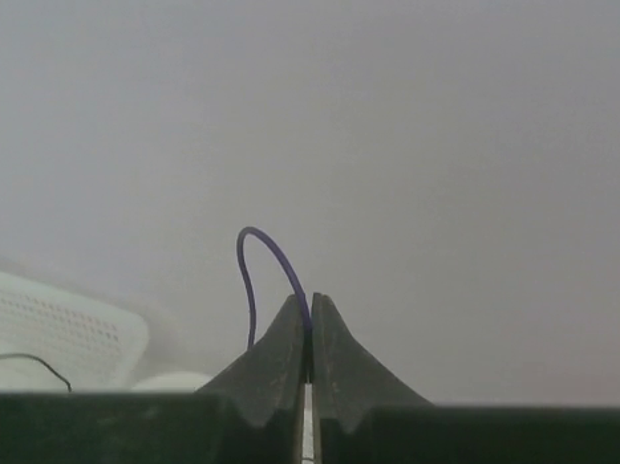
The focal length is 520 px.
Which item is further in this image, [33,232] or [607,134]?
[33,232]

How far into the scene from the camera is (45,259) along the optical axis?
568 mm

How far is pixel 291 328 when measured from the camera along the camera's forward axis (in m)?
0.12

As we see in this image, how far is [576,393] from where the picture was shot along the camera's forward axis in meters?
0.33

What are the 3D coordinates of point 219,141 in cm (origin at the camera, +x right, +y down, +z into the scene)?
(-6.0, -6.0, 34.9)

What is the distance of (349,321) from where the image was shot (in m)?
0.39

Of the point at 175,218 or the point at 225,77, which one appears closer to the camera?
the point at 225,77

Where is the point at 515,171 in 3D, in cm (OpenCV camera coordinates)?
(10.6, -3.1, 26.6)

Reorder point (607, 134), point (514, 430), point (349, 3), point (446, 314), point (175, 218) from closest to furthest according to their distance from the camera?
point (514, 430), point (607, 134), point (349, 3), point (446, 314), point (175, 218)

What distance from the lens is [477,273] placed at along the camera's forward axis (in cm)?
31.4

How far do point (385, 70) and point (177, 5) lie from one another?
0.424 ft

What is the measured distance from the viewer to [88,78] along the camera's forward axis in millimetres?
371

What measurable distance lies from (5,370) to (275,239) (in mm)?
414

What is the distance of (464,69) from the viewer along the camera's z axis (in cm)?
25.0

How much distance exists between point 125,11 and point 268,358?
29.5 cm

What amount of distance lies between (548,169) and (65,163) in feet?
1.24

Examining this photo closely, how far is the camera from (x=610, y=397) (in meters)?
0.32
